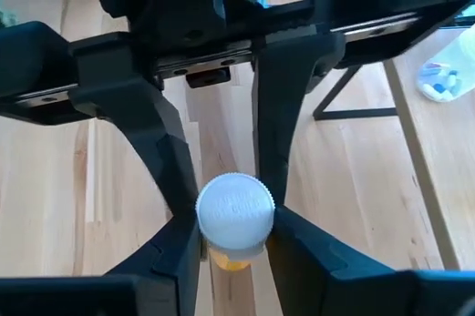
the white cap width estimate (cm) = 2.4
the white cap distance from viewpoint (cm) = 9.4
